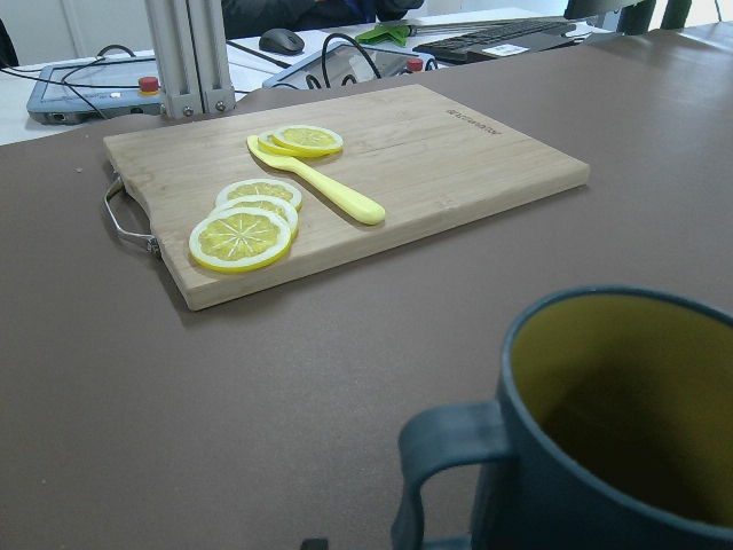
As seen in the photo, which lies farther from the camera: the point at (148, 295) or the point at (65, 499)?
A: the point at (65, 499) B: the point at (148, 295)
B
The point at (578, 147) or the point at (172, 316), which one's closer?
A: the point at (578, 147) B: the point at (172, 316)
B
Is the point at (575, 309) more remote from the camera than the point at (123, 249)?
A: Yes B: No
B
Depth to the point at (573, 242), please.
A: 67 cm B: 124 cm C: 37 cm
C
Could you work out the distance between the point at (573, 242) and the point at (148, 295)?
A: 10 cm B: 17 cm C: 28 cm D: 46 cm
C
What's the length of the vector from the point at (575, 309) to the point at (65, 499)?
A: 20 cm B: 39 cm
A
